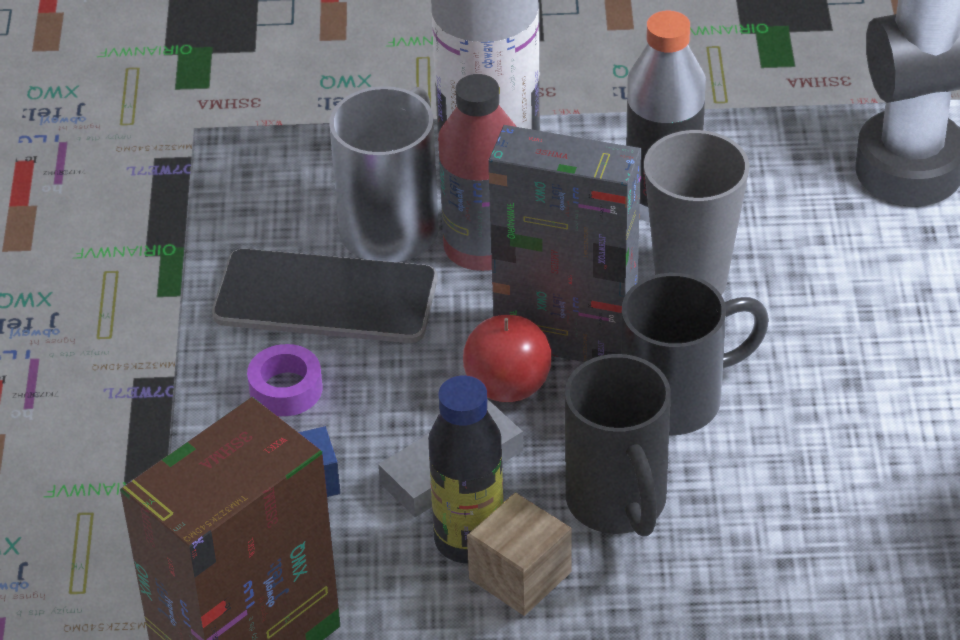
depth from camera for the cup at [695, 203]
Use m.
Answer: 1.74
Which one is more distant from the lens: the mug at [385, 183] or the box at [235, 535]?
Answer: mug
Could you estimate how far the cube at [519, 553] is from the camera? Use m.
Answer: 1.61
